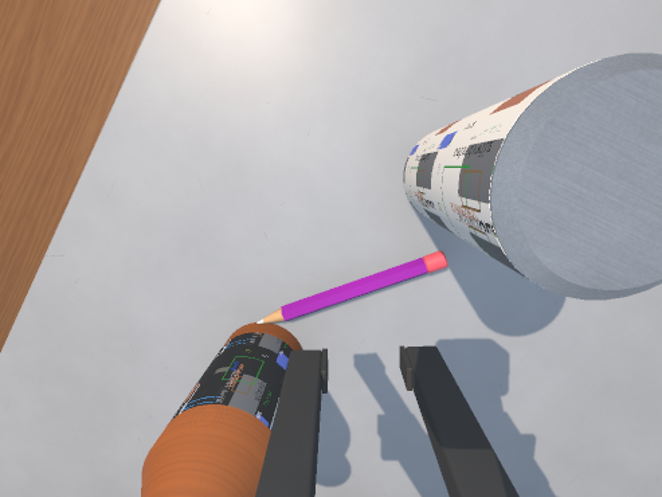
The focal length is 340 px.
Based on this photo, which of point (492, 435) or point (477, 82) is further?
point (492, 435)

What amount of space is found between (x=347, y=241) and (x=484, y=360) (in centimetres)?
12.2

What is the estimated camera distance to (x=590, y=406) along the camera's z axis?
0.231 m

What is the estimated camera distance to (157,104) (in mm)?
201

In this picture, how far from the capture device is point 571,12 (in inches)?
7.10

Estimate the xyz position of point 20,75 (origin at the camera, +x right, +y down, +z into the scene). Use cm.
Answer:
(-77.9, -43.4, 87.1)

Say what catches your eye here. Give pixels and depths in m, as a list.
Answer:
- can (564, 179): 0.071 m
- bottle (222, 427): 0.136 m
- pencil (359, 288): 0.209 m

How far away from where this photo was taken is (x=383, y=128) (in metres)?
0.198

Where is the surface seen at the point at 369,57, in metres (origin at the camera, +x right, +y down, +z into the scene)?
(0.022, -0.105, 0.190)

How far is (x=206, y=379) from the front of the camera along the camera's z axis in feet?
0.564

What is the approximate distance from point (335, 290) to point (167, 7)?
184 mm

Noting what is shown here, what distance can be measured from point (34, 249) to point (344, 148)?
45.21 inches

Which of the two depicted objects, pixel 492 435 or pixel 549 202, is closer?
pixel 549 202

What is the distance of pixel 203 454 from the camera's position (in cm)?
12.8

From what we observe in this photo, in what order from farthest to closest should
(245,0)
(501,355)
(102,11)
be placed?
(102,11), (501,355), (245,0)

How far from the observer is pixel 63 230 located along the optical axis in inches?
8.69

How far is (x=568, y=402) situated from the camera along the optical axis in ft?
0.757
